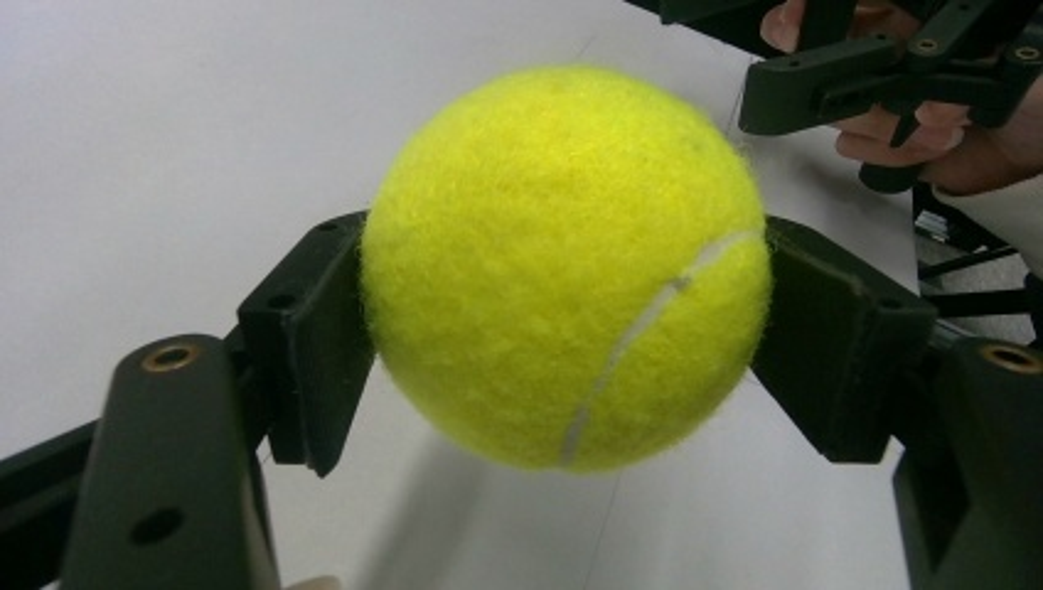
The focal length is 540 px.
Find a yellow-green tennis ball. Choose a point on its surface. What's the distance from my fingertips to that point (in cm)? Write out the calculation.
Where the fingertips would meet: at (544, 272), depth ≈ 10.8 cm
Yellow-green tennis ball: at (567, 281), depth ≈ 5.8 cm
Forward = object depth - fingertip depth = 5.8 - 10.8 = -5.0 cm
Right of the fingertips ≈ 0.0 cm
Down from the fingertips ≈ 0.3 cm
Total distance = √(forward² + right² + down²) = √((-5.0)² + 0.0² + 0.3²) = 5.0 cm
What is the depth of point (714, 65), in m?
0.338
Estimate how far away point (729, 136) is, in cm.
29.1
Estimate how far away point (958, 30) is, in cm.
15.7
